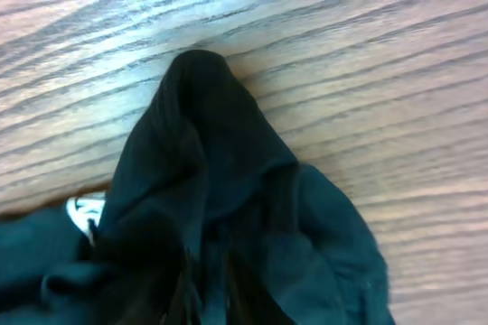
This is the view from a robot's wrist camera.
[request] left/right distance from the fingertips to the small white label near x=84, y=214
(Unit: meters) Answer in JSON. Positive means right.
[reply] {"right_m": -0.063}
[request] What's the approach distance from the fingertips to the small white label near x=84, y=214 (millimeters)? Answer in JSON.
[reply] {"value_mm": 55}
